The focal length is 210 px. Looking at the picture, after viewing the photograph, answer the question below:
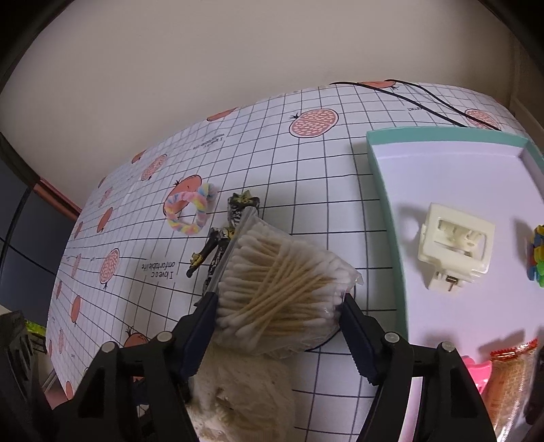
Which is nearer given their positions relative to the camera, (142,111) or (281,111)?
(281,111)

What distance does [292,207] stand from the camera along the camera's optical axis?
7.13 inches

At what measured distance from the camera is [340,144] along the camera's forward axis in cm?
19.7

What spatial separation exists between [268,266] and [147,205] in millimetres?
275

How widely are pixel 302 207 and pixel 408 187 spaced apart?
9.4 cm

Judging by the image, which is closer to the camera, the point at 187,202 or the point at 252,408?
the point at 252,408

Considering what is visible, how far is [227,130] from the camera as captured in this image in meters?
0.300

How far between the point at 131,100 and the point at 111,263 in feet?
1.299

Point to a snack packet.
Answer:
(510,384)

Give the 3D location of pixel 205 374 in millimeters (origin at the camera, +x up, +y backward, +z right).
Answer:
(-76, -96, -40)

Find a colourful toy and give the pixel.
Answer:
(537, 255)

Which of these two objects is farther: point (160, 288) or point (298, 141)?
point (298, 141)

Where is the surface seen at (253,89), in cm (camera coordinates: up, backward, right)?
(28.5, -32.3, -4.1)

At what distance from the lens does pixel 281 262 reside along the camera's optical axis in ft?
0.382

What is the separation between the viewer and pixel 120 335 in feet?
0.617

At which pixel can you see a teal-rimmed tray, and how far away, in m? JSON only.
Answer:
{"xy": [384, 190], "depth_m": 0.122}

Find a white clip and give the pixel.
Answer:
(456, 248)

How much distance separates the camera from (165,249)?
0.721ft

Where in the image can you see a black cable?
(428, 109)

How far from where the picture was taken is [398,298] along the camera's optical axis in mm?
111

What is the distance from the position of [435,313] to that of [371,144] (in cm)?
14.4

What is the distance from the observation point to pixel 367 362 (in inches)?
2.65
